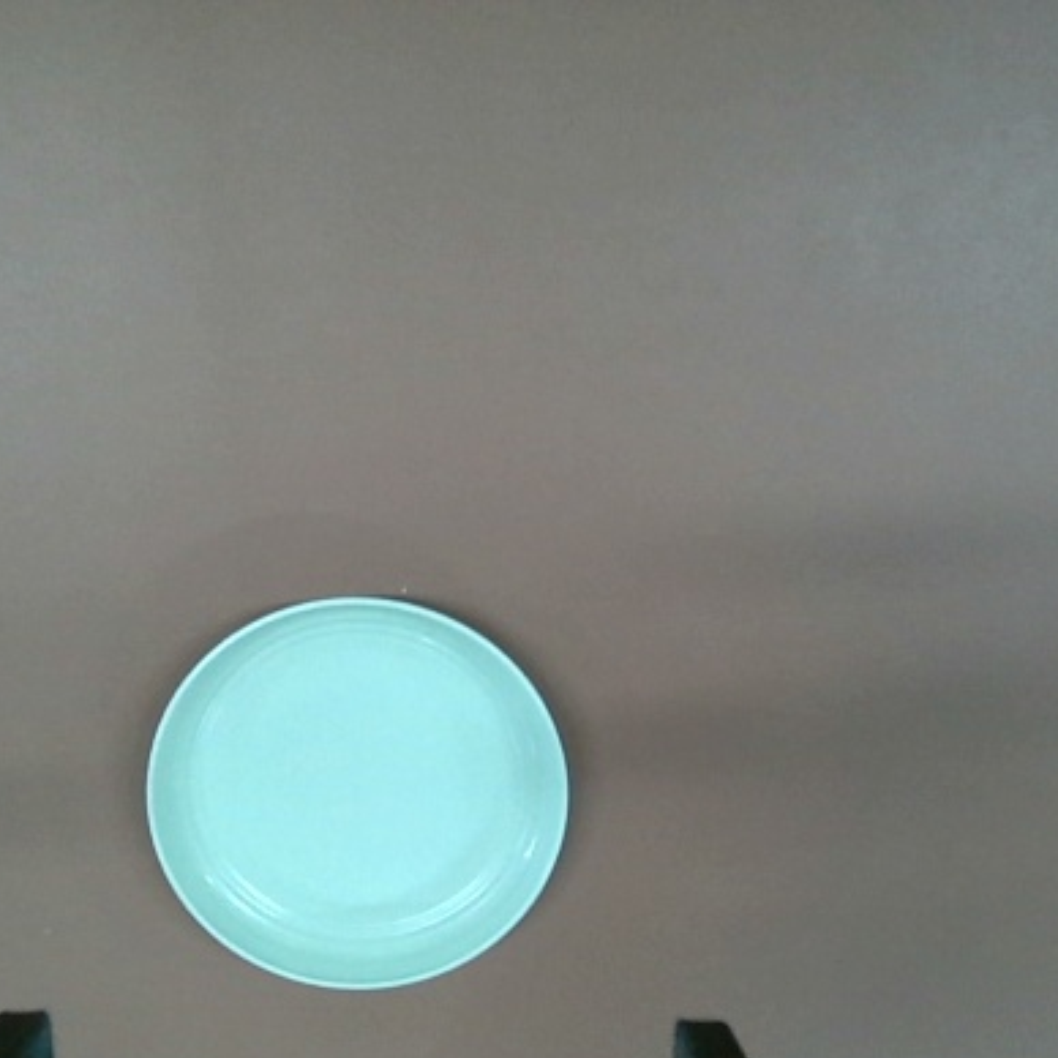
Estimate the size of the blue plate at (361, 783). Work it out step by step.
Actual size ≈ 19.5 cm
Edge pixels: (145, 793), (565, 793)
Apparent size = 565 - 145 = 420 px
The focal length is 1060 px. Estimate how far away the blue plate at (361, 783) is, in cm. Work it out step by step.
Distance = focal length × actual size / apparent size = 1060 × 19.5 / 420 = 49.2 cm
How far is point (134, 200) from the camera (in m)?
0.449
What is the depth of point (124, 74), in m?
0.437
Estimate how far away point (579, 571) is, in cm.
49.0
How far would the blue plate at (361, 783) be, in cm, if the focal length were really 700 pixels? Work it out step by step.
Distance = focal length × actual size / apparent size = 700 × 19.5 / 420 = 32.5 cm
